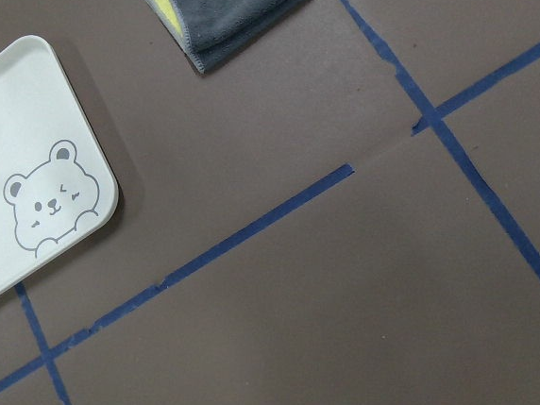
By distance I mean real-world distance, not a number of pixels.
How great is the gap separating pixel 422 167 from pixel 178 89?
22.5cm

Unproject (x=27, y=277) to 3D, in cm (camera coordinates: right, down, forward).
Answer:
(-23.3, 7.2, 41.4)

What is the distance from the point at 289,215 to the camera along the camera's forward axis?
14.12 inches

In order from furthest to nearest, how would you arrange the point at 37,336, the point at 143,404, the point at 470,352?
1. the point at 37,336
2. the point at 143,404
3. the point at 470,352

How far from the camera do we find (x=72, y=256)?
0.405 metres

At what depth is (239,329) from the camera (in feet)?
1.166

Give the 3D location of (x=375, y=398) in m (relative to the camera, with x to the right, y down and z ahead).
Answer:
(0.078, 0.145, 0.322)

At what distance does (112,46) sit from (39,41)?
0.264ft

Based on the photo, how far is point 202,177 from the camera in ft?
1.257

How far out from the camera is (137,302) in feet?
1.252

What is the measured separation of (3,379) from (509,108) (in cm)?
49.8

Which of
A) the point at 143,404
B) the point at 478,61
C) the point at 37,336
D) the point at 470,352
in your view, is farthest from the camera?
the point at 37,336

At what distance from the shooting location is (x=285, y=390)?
0.339 metres

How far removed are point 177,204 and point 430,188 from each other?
0.691 feet

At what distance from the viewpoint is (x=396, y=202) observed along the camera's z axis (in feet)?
1.111

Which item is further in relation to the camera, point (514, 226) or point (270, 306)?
point (270, 306)

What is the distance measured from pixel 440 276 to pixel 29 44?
1.476 ft

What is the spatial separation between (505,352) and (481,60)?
0.707ft

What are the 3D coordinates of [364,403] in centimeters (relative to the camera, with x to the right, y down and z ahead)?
(7.1, 15.0, 32.3)

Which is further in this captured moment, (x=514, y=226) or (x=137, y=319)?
(x=137, y=319)

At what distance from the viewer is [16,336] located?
408 millimetres

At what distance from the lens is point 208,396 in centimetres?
35.4

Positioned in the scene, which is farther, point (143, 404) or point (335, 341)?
point (143, 404)
